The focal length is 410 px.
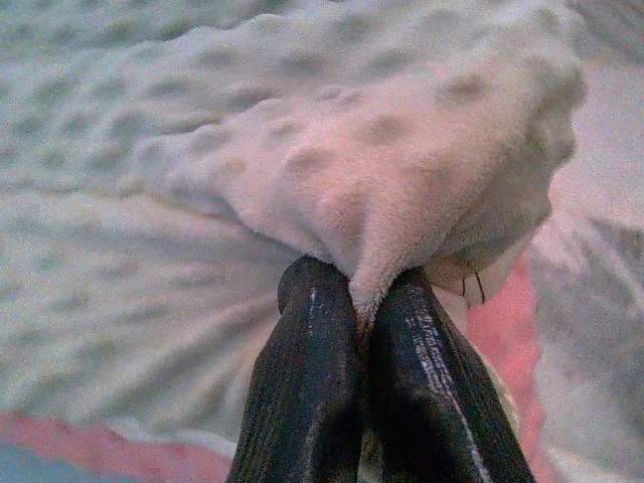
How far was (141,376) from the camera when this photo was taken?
0.371 ft

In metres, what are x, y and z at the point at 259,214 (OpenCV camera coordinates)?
(-0.015, -0.005, 0.098)

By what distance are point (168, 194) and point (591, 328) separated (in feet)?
1.835

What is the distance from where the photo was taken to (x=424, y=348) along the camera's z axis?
62mm

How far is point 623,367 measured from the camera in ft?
1.605

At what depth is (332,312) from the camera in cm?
6.4

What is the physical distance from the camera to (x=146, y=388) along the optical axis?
0.369ft

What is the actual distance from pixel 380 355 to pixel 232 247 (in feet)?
0.206

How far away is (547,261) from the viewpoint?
56.2cm

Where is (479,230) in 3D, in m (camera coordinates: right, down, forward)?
(0.038, -0.002, 0.101)

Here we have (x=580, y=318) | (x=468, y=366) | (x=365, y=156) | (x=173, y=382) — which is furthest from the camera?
(x=580, y=318)

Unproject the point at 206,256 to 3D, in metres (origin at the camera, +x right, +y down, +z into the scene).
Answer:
(-0.034, 0.005, 0.118)

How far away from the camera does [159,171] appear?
0.128m

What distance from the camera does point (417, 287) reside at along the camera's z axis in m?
0.071

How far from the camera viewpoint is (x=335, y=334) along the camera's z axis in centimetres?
6.4

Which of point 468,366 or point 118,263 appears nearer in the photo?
point 468,366

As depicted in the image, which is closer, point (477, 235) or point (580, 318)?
point (477, 235)

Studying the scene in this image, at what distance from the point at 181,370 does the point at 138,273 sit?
3.3 cm

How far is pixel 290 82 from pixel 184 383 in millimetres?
93

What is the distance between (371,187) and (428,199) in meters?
0.011

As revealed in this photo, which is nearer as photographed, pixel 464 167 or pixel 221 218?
pixel 464 167

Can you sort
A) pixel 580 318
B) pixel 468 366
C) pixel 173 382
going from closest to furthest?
pixel 468 366
pixel 173 382
pixel 580 318

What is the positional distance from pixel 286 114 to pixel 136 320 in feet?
0.245
